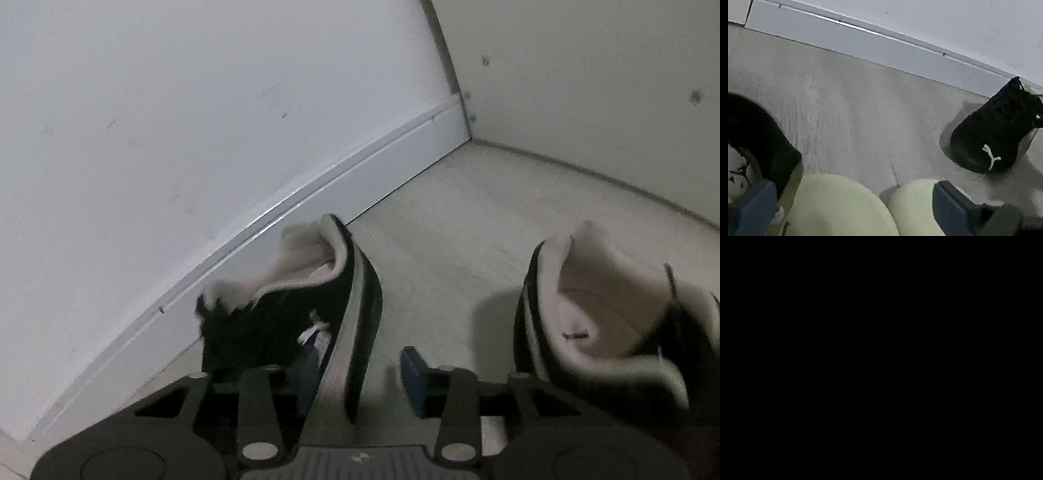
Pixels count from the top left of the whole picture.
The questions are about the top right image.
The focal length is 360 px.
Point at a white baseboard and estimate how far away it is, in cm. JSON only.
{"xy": [873, 37], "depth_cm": 57.4}
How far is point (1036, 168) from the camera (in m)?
0.49
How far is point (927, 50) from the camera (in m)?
0.60
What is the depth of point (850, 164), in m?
0.36
